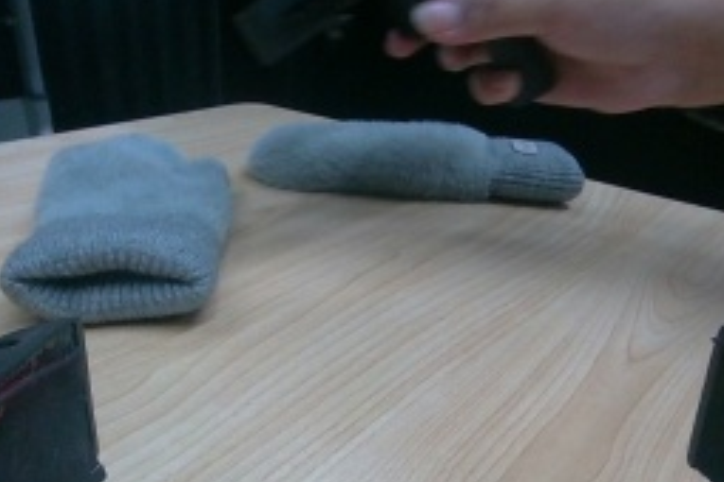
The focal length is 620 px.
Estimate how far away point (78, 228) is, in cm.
24.9
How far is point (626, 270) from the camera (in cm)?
32.7
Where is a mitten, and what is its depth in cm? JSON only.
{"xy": [430, 160], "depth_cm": 39.8}
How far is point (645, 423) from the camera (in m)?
0.213
